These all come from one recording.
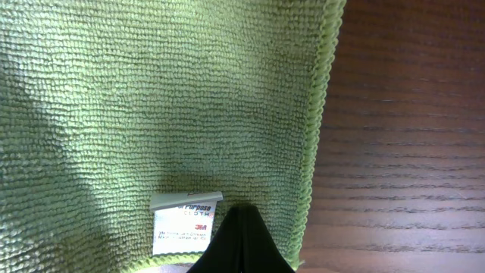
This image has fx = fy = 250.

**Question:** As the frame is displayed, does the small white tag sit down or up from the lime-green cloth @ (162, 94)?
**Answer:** down

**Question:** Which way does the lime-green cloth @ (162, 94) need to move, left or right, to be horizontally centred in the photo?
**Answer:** right

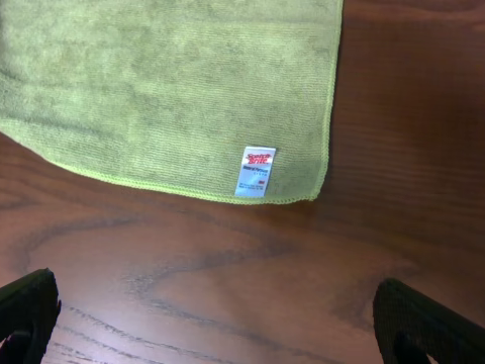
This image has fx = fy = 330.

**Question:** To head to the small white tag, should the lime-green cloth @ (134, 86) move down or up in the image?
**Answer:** down

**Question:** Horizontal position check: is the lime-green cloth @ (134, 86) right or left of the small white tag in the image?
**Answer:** left

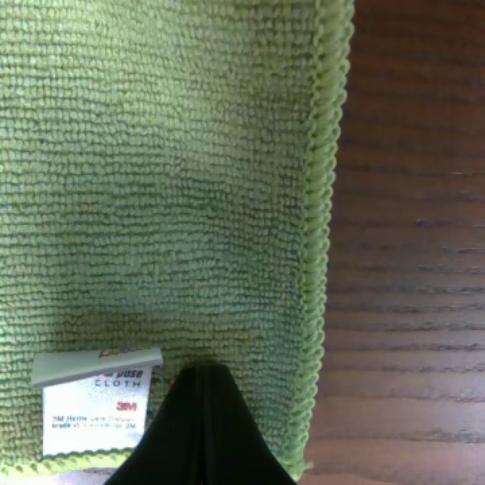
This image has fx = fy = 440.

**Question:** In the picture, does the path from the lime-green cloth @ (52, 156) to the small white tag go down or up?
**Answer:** down

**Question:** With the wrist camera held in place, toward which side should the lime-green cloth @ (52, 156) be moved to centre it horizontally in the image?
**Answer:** right

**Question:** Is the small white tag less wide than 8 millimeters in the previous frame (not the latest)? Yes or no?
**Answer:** No

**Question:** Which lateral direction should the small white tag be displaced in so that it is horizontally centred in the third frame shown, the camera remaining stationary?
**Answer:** right

